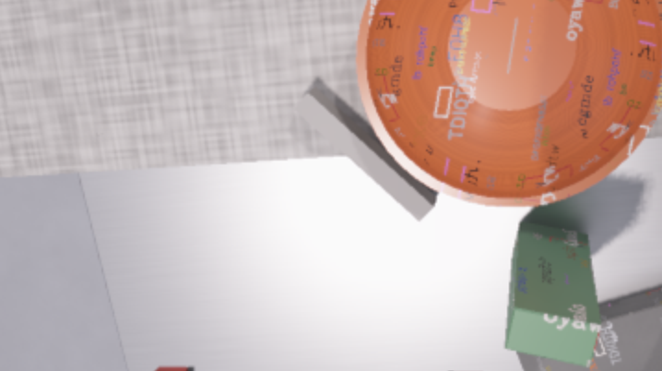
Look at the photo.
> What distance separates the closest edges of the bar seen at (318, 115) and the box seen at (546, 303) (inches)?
1.7 inches
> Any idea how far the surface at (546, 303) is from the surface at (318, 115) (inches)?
6.1 inches
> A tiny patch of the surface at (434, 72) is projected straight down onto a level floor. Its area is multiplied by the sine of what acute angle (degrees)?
56°
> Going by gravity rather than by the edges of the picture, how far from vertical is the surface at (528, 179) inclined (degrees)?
35°
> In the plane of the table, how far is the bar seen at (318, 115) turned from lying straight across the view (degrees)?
41°
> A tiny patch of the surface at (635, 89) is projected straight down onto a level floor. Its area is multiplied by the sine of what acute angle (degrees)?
38°
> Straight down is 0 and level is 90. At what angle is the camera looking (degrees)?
20°
